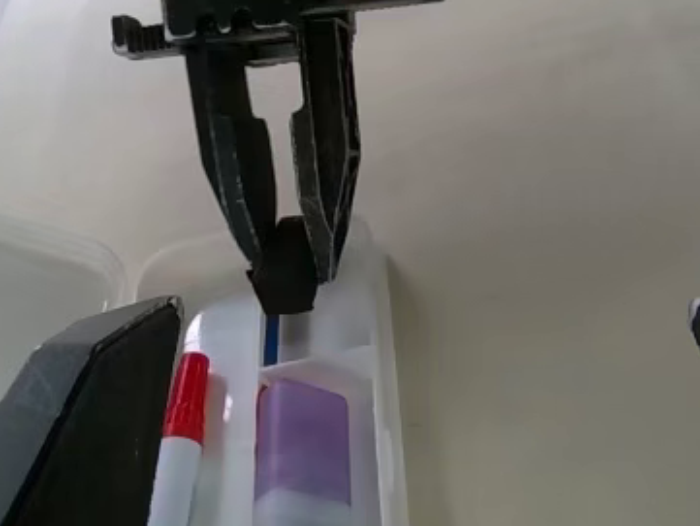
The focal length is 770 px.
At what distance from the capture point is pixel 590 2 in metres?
0.325

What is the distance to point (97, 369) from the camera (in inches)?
3.01

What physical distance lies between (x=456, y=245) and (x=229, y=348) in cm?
8.3

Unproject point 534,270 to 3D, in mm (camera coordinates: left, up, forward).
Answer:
(-58, -3, 242)

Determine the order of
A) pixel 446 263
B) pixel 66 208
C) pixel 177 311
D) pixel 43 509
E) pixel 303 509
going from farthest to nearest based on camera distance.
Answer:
1. pixel 66 208
2. pixel 446 263
3. pixel 303 509
4. pixel 177 311
5. pixel 43 509

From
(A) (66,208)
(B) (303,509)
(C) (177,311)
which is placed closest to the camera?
(C) (177,311)

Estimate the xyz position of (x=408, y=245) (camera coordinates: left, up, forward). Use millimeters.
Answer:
(-20, 6, 265)

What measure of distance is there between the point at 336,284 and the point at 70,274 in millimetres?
93

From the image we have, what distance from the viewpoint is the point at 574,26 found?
1.041ft

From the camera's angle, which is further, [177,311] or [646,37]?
[646,37]

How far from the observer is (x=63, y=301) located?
262 millimetres

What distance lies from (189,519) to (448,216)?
13.0 centimetres

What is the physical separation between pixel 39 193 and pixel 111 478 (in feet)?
1.011

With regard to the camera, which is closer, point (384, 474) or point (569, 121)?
point (384, 474)

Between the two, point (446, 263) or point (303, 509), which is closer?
point (303, 509)

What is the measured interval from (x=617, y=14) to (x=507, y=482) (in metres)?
0.207

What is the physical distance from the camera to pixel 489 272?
0.247m

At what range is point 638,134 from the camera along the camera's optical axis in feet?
0.876

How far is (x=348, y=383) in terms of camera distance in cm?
23.6

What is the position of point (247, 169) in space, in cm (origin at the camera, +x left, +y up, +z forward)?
(3.0, 2.7, 22.5)

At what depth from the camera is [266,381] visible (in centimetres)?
23.2

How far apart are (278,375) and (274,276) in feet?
0.101

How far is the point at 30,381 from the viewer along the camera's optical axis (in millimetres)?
75
